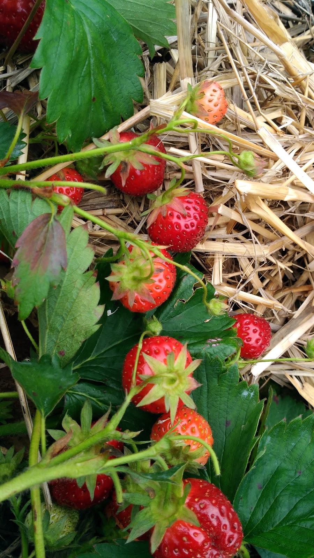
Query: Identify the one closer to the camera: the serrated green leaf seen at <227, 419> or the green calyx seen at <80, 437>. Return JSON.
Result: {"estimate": "green calyx"}
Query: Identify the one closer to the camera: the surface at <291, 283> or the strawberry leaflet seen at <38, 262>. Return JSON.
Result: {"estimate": "strawberry leaflet seen at <38, 262>"}
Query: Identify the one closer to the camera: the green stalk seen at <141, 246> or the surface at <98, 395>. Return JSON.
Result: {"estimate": "green stalk seen at <141, 246>"}
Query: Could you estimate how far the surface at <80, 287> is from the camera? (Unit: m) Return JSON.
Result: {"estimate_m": 0.259}
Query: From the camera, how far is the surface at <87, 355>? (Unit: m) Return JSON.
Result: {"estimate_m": 0.293}
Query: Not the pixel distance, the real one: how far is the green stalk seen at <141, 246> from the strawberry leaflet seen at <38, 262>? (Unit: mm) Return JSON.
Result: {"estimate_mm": 40}
